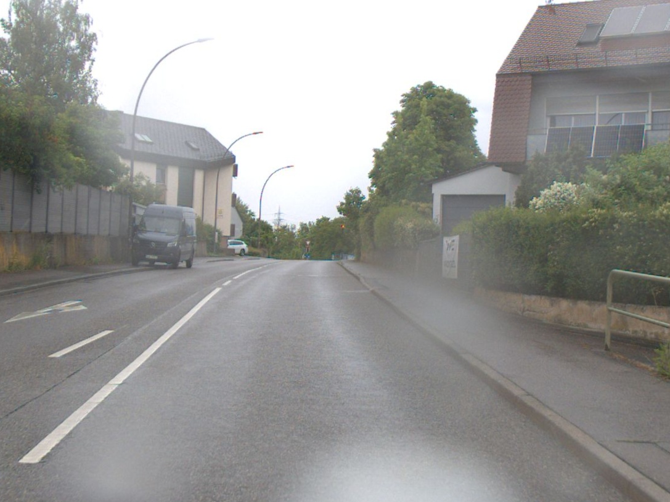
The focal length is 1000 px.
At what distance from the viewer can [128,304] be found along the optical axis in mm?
20643

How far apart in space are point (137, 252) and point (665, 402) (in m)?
34.9

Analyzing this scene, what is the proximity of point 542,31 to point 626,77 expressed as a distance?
17.9 feet

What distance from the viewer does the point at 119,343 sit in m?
13.8

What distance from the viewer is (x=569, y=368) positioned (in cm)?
1093

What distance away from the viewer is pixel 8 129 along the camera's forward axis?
27.3m

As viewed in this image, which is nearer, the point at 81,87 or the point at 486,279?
the point at 486,279

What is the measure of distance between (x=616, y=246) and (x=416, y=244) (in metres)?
18.1

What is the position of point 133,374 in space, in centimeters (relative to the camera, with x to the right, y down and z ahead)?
(-216, 126, 1068)

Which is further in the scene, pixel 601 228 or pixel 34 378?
pixel 601 228

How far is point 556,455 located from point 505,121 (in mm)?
30677

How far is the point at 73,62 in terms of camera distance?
49862 millimetres

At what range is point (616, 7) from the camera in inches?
1520

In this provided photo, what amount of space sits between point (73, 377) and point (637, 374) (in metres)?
6.03

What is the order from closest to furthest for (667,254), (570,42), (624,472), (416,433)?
(624,472)
(416,433)
(667,254)
(570,42)

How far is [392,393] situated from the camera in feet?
31.6

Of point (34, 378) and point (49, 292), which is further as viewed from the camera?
point (49, 292)

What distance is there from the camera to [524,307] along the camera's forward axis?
57.5 ft

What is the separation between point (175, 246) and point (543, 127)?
15.9 metres

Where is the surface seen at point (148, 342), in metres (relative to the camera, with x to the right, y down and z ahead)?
(-2.62, 1.23, 14.05)

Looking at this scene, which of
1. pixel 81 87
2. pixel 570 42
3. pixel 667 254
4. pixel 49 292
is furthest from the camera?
pixel 81 87

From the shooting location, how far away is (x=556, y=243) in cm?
1605

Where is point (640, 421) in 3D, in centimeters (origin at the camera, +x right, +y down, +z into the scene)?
(241, 128, 789)
